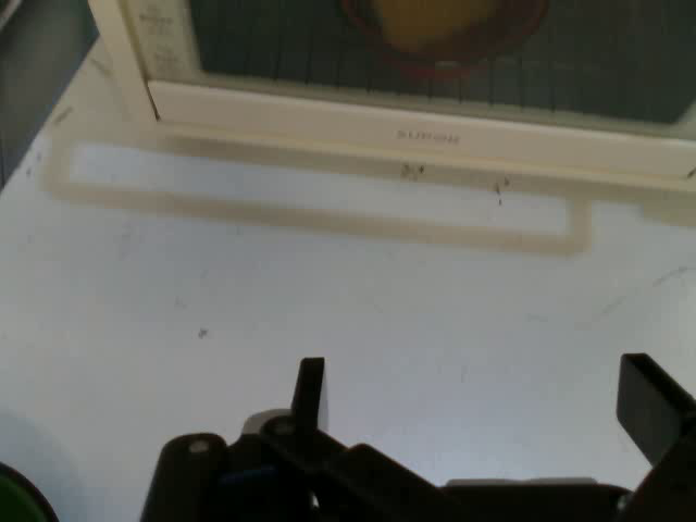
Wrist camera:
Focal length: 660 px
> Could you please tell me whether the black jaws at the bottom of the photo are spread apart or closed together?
The black jaws are spread apart.
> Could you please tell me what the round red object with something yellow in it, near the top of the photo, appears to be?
A red dish or bowl
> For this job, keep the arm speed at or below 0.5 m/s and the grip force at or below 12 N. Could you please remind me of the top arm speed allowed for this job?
The top arm speed allowed is 0.5 m/s.
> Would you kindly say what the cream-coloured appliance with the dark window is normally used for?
It is normally used for heating or cooking food.
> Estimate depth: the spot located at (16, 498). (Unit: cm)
The camera is separated from the spot located at (16, 498) by 38.4 cm.
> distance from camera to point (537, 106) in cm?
Measured from the camera, point (537, 106) is 44.0 cm away.
